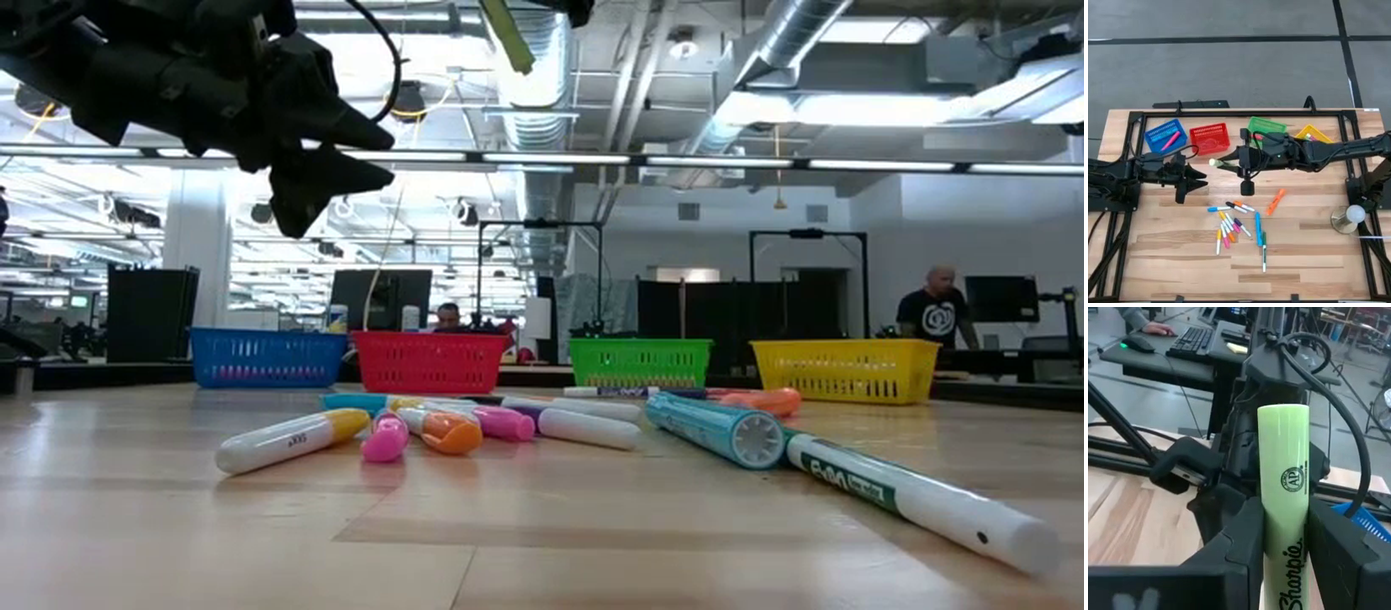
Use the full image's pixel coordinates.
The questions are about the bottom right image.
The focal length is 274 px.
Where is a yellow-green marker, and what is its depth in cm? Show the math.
Location: (1283, 458)
Endpoints: (1264, 507), (1308, 506)
Span in the image = √((1308 - 1264)² + (507 - 506)²) = 44 px
Real span ≈ 1.5 cm
Depth = focal length · real span / span in the image = 274 · 1.5 / 44 = 9.3 cm
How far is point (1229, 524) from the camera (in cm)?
8.1
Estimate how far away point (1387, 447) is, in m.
3.055
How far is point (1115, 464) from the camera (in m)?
0.536
